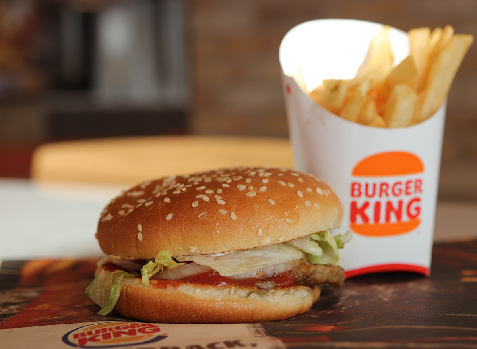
nearer the camera? pixel [265, 297] or the fry carton near [363, 151] pixel [265, 297]
Less than 0.15 metres from the camera: is that where the hamburger is? no
Does the gap between the lens and pixel [282, 203] exceed 0.1 metres? yes
How far from the camera would you say the bottom bun near [210, 303] is? 0.300 metres
Can you tell me whether the top bun near [216, 213] or the golden fry near [442, 76] is closer to the camera? the top bun
Of pixel [151, 226] and pixel [386, 260], which sits deeper in the scene? pixel [386, 260]
